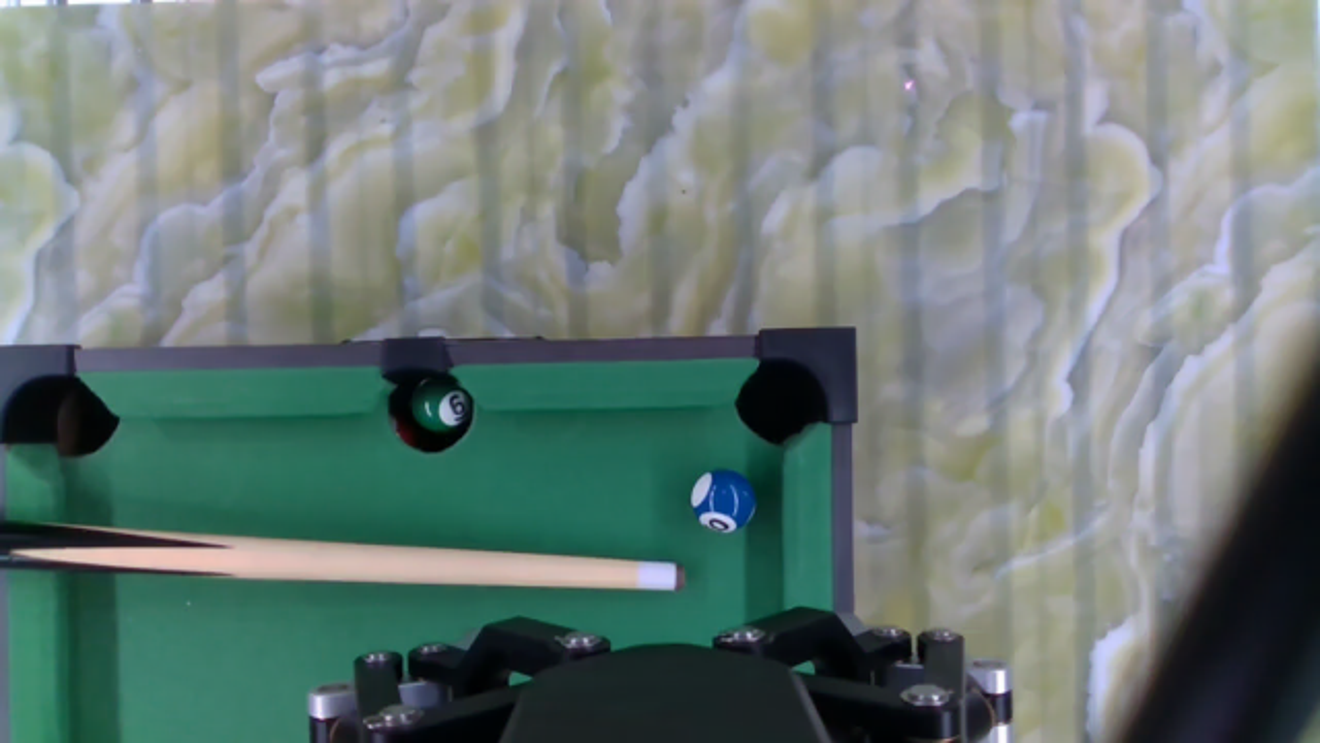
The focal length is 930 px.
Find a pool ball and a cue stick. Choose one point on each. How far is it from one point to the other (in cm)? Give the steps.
Pool ball: at (722, 492), depth ≈ 36.9 cm
Cue stick: at (38, 545), depth ≈ 35.6 cm
Difference across the image ≈ 26.3 cm
Depth difference = 36.9 − 35.6 = 1.3 cm
Distance = √(difference across the image² + depth difference²) = √(26.3² + 1.3²) = 26.3 cm
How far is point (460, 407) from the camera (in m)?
0.39
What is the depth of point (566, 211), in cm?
44.2
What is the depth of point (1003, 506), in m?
0.45
